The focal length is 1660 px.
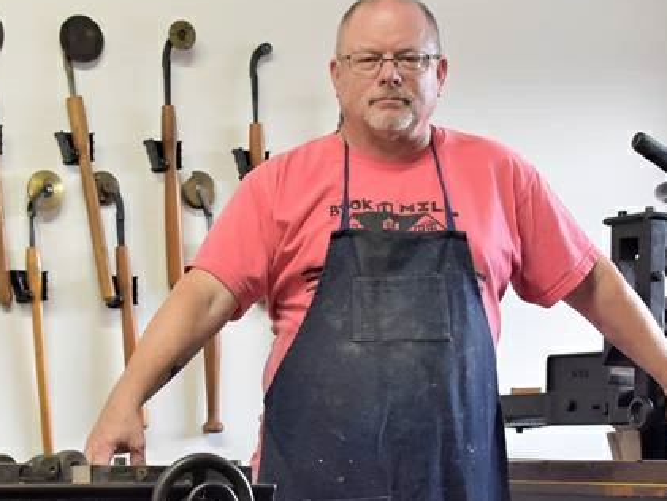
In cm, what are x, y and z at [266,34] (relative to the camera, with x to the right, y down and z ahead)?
(-17, -55, 421)

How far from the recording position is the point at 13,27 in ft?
12.7

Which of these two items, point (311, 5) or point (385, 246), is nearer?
point (385, 246)

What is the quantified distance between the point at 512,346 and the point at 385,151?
183 centimetres

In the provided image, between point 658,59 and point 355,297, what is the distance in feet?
7.89

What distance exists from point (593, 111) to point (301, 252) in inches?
84.7

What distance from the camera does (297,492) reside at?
8.73ft

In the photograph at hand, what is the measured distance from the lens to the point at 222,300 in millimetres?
2711

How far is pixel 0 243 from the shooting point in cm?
377

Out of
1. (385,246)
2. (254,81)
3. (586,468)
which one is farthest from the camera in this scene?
(254,81)

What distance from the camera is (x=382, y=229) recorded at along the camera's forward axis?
8.95 feet

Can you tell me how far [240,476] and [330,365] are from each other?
108 centimetres

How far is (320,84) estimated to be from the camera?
14.0 ft

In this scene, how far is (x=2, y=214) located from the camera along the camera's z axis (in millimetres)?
3814

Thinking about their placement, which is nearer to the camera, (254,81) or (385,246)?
(385,246)

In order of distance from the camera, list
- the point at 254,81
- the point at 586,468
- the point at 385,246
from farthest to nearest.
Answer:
the point at 254,81 → the point at 586,468 → the point at 385,246

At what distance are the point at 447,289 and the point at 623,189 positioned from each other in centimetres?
214

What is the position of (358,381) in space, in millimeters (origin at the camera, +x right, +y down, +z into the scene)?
(40, 208, 2664)

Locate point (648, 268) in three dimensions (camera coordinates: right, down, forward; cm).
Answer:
(59, 3, 318)

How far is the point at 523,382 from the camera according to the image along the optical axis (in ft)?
14.8

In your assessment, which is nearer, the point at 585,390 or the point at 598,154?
the point at 585,390

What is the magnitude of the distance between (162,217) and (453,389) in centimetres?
151

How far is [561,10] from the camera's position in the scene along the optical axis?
4.67 meters
